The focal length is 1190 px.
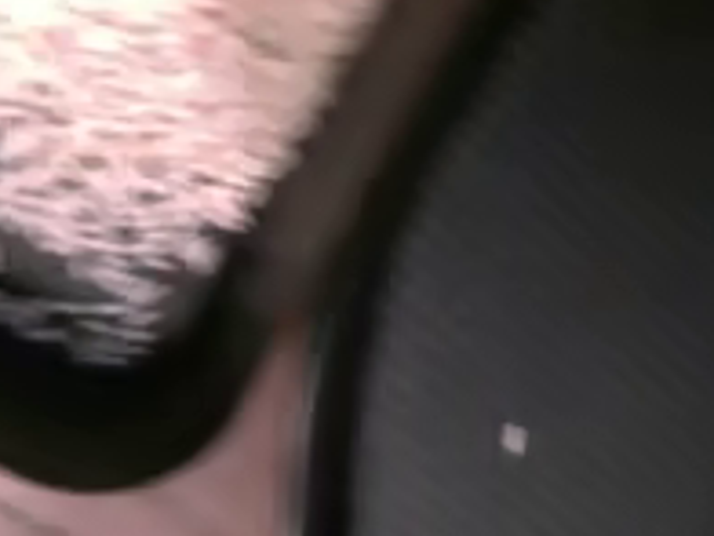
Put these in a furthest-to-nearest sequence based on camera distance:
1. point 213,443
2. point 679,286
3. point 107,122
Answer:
1. point 679,286
2. point 107,122
3. point 213,443

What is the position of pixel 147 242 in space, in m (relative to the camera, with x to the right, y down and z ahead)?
(-0.040, -0.005, 0.234)

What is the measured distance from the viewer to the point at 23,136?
8.91 inches

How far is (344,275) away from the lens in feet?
0.756

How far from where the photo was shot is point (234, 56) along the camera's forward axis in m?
0.228

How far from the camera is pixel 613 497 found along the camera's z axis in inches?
10.16

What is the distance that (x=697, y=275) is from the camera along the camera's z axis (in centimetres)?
25.0

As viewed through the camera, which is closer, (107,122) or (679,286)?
(107,122)

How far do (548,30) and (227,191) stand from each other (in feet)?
0.231

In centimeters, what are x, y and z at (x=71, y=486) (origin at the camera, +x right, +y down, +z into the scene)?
(-4.6, 3.6, 19.9)

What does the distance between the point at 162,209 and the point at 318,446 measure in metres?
0.055

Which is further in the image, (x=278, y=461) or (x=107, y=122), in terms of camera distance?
(x=278, y=461)

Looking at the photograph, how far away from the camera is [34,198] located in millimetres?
229

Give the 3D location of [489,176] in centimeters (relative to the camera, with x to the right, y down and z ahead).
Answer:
(2.7, -1.8, 23.8)

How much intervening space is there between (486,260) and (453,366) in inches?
0.91

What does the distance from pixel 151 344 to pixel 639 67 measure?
0.369 ft

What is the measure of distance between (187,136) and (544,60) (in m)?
0.071

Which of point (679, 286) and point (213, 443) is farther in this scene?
point (679, 286)

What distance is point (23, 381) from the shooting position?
8.94 inches

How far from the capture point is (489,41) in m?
0.228

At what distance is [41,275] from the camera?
0.764ft

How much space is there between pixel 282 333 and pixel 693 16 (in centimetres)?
10.5

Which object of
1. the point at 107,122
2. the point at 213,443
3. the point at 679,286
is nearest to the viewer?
the point at 213,443
